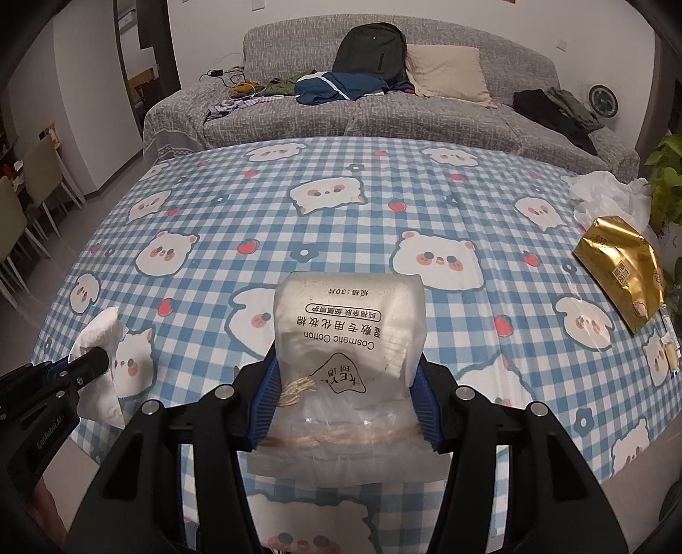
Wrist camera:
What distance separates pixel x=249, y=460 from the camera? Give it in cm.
It's 9.8cm away.
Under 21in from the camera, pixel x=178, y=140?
No
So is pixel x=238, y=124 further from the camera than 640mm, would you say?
Yes
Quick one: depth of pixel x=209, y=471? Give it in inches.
1.7in or so.
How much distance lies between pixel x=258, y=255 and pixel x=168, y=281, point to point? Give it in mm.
roughly 117mm
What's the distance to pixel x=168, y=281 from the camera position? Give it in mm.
I'd say 253mm.
